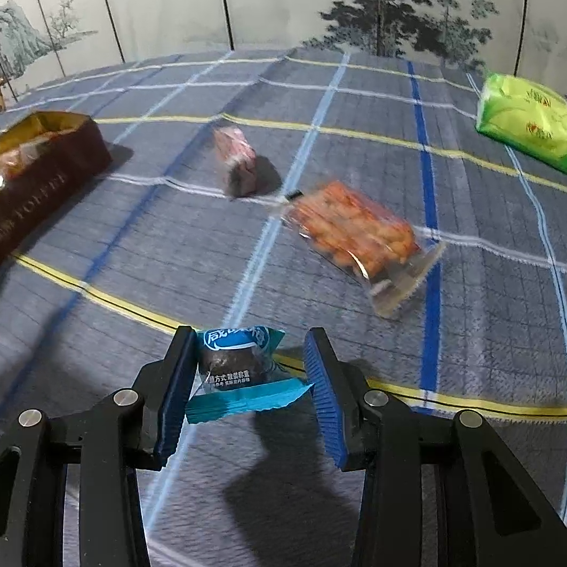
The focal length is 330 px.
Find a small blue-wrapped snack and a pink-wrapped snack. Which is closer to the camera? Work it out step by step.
Small blue-wrapped snack: pixel (242, 378), depth ≈ 10.4 cm
Pink-wrapped snack: pixel (237, 157), depth ≈ 21.7 cm
Comparison: 10.4 < 21.7
Answer: small blue-wrapped snack
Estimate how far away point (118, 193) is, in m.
0.259
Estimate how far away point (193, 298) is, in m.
0.181
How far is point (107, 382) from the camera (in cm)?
15.1
